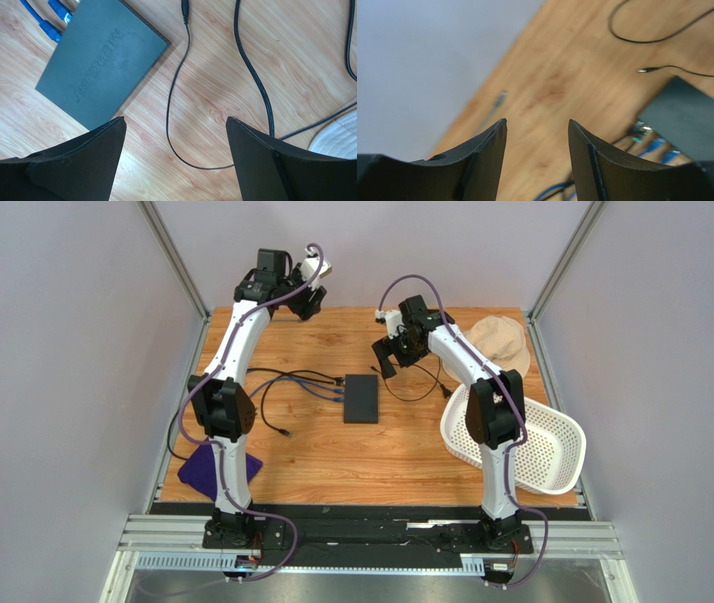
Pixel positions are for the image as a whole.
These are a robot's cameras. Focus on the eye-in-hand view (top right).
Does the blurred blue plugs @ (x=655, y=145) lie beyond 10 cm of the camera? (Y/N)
Y.
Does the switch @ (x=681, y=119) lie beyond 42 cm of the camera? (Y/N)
N.
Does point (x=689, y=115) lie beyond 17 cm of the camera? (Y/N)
Y.
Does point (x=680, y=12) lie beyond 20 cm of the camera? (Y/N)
Y.
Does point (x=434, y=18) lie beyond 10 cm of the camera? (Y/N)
Y.
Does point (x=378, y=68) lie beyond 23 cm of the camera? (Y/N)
Y.
